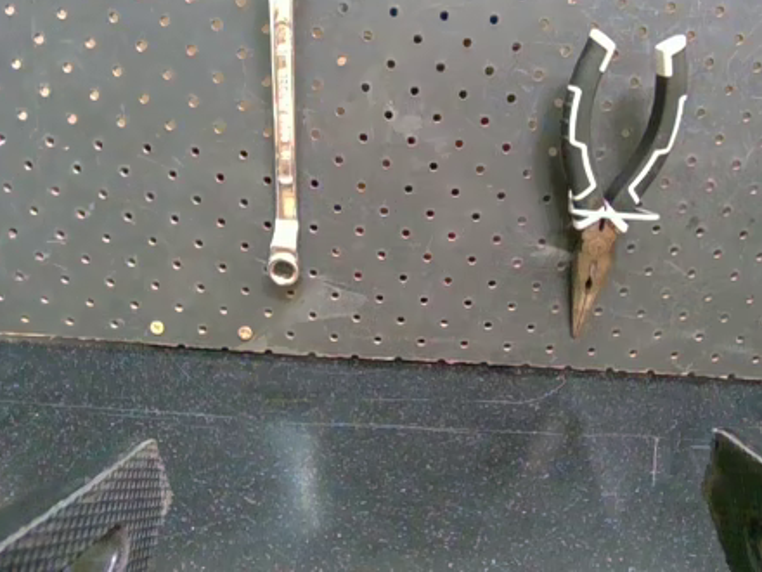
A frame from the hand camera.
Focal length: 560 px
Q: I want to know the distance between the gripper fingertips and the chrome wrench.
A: 224 millimeters
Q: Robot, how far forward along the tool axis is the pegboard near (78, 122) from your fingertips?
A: 215 millimeters
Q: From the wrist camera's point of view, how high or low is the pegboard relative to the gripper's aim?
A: up 8 millimeters
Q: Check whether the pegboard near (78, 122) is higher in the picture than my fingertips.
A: yes
